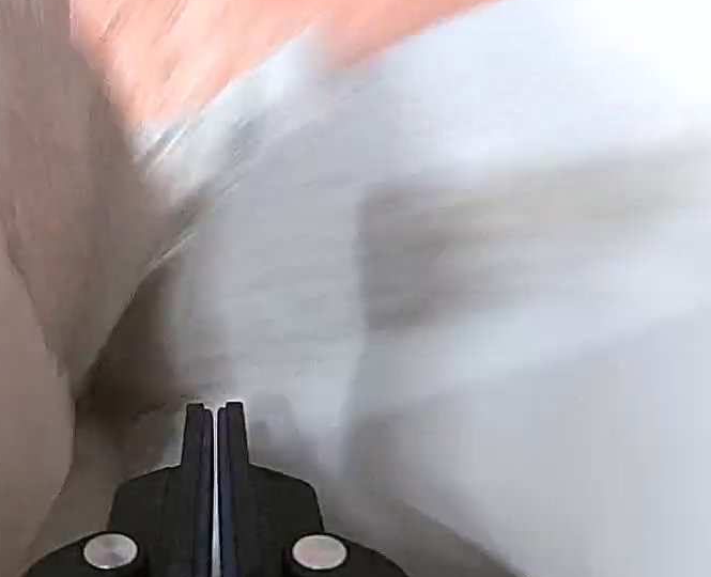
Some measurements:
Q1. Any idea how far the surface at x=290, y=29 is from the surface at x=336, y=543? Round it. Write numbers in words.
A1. Thirty-three centimetres

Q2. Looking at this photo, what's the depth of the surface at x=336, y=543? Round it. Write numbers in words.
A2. Eight centimetres

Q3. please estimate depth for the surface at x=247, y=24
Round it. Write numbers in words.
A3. Forty centimetres

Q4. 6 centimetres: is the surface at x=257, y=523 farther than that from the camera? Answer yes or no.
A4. Yes

